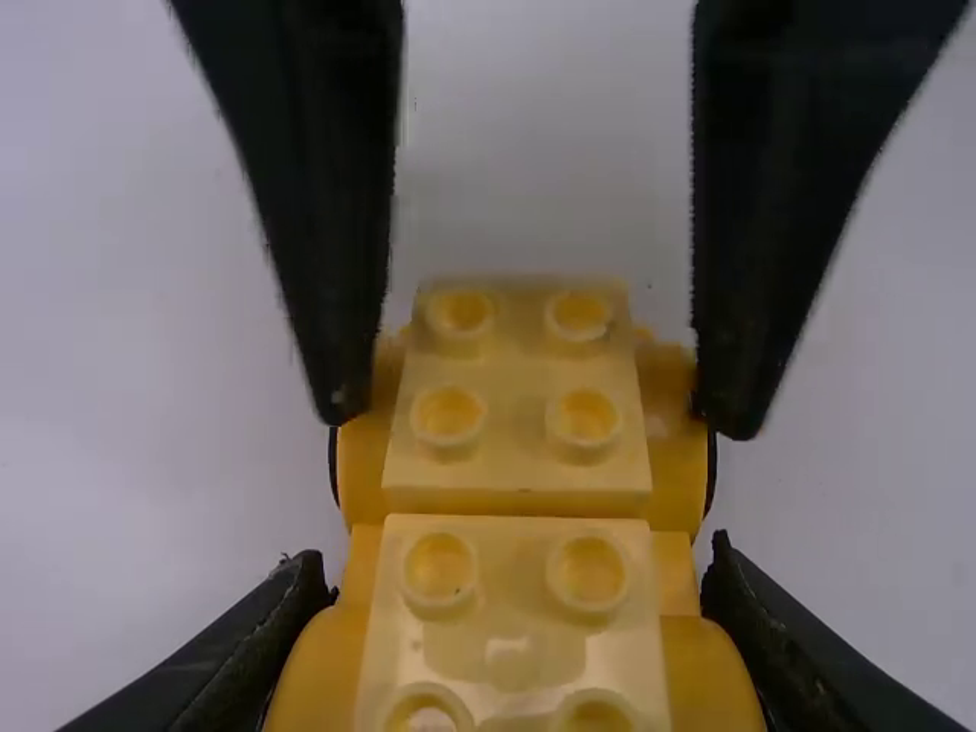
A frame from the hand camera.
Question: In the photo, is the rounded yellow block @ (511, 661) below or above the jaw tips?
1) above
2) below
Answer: 2) below

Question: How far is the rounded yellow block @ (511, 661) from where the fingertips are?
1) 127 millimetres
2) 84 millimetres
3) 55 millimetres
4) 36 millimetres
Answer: 4) 36 millimetres

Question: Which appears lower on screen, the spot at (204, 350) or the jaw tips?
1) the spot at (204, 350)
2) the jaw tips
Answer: 2) the jaw tips

